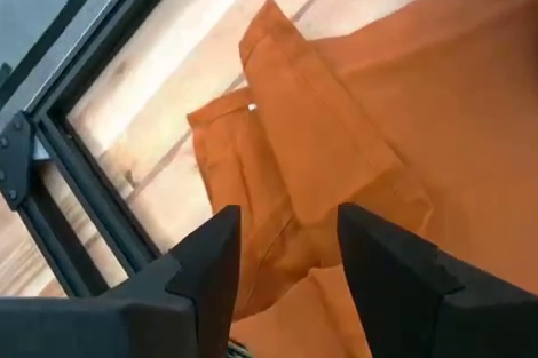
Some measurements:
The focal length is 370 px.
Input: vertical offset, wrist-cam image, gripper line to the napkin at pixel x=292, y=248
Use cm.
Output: Down 7.5 cm.
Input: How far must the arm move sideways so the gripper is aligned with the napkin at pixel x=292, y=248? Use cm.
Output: Right 1.1 cm.
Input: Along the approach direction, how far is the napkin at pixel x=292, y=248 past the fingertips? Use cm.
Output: 9.9 cm.
